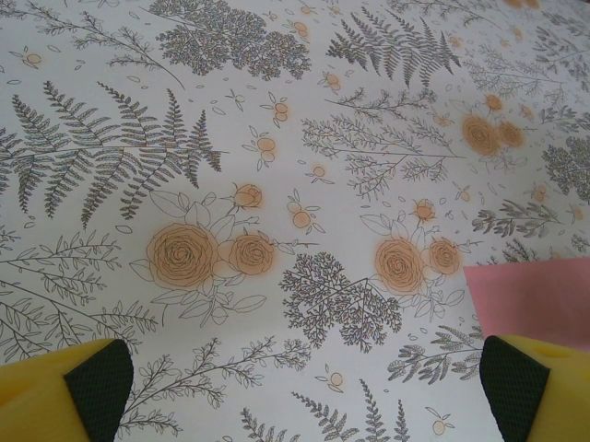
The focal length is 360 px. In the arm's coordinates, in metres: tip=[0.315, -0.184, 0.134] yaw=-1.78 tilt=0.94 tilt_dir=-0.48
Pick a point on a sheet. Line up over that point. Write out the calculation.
Sheet: pixel (531, 295)
Spot straight below the gripper: (231, 372)
Offset right in the image ≈ 0.234 m
Offset up in the image ≈ 0.056 m
Image right, in the arm's axes = (cos(yaw), sin(yaw)) = (cos(-1.78), sin(-1.78)) = (-0.208, -0.978)
Image up, in the arm's axes = (-sin(yaw), cos(yaw)) = (0.978, -0.208)
Move = offset right · image right + offset up · image up = 0.234 · (-0.208, -0.978) + 0.056 · (0.978, -0.208) = (0.006, -0.240) m
New position = tip + move = (0.315, -0.184) + (0.006, -0.240) = (0.321, -0.424) m
Length of the move = √(0.006² + (-0.240)²) = 0.240 m
Already lined up (within 0.02 m)? 0.240 ≥ 0.02, so no
